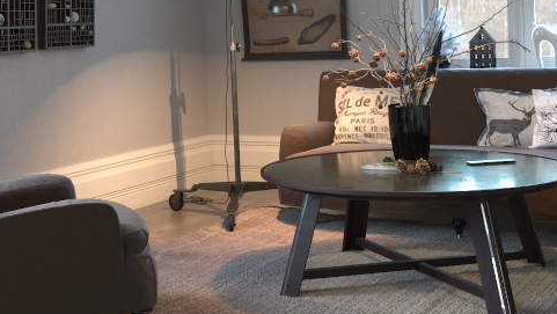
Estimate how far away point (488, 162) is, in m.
4.413
